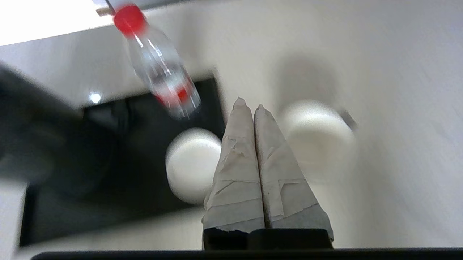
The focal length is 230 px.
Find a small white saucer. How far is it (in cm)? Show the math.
Position in the image: (193, 162)
Opposite edges: (179, 199), (200, 128)
Size in the image = √((200 − 179)² + (199 − 128)²) = 74 px
True size ≈ 12.3 cm
Distance from the camera = focal length × true size / size in the image = 230 × 12.3 / 74 = 38.2 cm
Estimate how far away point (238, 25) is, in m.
0.48
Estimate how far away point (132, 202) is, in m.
0.38
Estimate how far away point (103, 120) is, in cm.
43.3
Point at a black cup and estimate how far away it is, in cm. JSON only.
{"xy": [53, 139], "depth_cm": 30.3}
